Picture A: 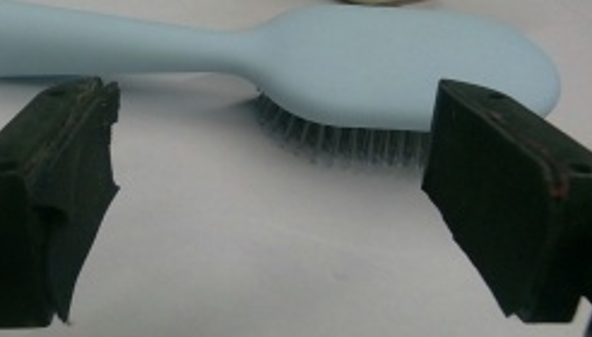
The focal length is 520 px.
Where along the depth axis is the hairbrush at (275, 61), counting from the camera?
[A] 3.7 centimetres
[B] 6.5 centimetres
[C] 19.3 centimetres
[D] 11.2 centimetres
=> C
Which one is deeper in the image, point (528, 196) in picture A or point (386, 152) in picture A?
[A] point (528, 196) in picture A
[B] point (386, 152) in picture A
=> B
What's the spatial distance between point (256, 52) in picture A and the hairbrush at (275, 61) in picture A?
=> 0.9 centimetres
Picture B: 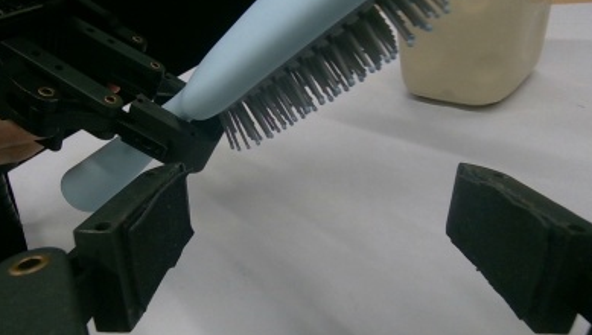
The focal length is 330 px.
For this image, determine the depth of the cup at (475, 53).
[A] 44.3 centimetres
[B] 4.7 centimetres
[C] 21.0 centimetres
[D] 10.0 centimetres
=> C
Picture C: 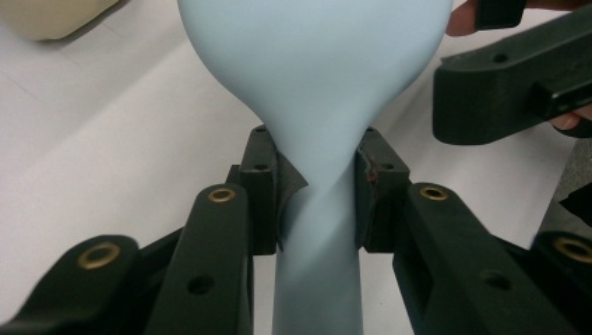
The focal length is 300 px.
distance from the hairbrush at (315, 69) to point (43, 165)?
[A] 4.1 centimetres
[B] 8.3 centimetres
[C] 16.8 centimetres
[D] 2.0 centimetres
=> C
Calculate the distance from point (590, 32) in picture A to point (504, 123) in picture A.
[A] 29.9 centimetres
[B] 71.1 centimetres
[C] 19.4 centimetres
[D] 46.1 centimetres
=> A
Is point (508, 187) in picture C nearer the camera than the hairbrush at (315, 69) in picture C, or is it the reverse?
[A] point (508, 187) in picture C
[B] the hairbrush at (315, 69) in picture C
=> B
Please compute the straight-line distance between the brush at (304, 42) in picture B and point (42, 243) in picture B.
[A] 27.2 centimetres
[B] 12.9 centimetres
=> A
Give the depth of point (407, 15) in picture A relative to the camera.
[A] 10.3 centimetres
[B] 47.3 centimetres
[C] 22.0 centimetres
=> C
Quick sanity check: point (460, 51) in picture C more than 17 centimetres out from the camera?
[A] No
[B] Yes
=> B
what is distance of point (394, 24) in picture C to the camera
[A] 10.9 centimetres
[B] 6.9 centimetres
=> B
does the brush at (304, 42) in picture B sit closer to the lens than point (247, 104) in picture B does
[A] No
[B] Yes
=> B
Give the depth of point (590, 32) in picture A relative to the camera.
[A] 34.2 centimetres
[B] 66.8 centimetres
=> A
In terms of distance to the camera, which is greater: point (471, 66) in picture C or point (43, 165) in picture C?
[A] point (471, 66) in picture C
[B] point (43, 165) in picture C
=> B
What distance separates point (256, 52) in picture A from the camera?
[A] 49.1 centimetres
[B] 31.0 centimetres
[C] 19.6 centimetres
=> C
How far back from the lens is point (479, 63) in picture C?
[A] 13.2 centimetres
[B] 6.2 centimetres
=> B
